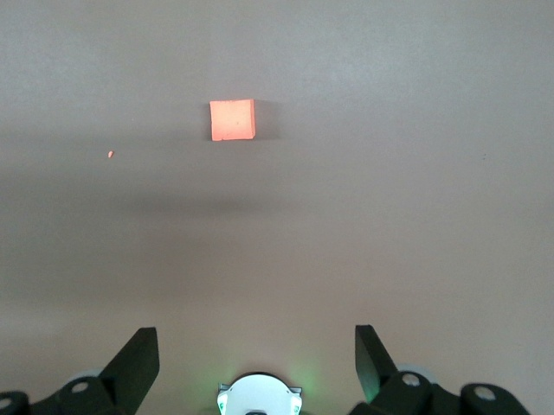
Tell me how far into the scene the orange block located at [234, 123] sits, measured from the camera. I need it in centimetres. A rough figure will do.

52 centimetres

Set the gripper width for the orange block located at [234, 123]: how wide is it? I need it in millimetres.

67 millimetres

